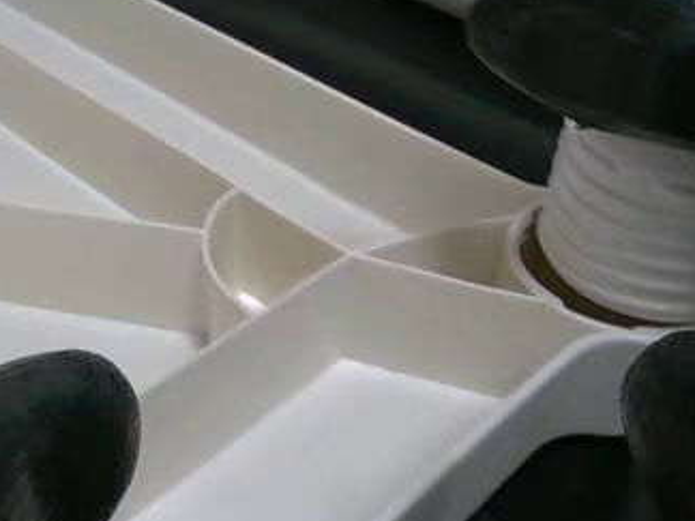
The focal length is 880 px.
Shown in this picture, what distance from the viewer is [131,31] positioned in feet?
0.975

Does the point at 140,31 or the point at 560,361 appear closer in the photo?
the point at 560,361

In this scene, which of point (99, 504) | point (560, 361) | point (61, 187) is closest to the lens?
point (99, 504)

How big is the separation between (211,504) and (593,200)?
0.095 m

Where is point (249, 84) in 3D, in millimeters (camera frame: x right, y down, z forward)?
(-30, -53, 270)

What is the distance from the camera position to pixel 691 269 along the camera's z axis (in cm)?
17.4

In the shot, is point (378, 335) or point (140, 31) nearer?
point (378, 335)

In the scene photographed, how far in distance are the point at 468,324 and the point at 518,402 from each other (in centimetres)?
2.8

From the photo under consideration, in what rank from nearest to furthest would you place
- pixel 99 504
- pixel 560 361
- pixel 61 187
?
pixel 99 504 < pixel 560 361 < pixel 61 187

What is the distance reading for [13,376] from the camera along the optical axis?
0.278 ft

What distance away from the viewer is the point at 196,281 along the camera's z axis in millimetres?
194

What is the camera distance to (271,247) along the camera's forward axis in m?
0.205

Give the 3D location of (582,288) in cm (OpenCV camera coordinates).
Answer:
(4.9, 0.6, 18.6)

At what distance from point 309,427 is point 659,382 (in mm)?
93

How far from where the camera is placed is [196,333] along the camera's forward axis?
19.8 cm

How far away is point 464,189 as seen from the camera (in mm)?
232

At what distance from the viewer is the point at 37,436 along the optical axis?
0.076 metres

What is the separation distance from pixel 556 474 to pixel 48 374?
0.128 metres

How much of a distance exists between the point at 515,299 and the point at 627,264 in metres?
0.023

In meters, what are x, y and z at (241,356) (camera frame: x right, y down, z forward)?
(-0.021, 0.019, 0.170)

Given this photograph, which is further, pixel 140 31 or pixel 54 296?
pixel 140 31

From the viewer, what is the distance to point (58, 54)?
1.026 ft

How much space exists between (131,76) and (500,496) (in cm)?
19.6
